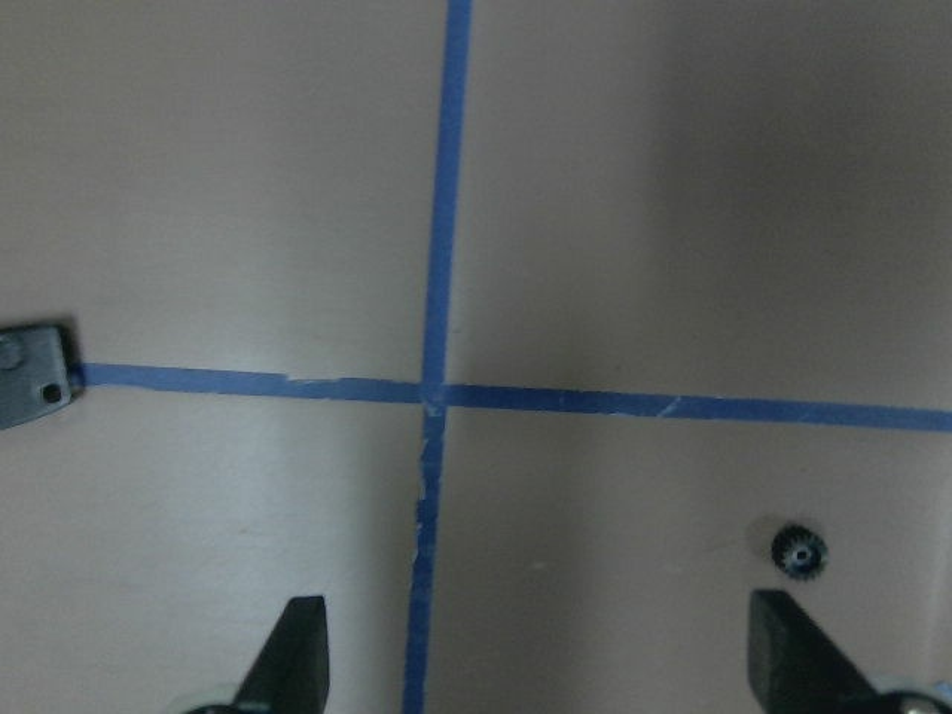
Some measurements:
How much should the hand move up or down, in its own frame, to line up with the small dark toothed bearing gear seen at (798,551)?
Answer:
down: 4.5 centimetres
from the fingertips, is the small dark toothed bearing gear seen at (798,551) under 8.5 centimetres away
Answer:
no
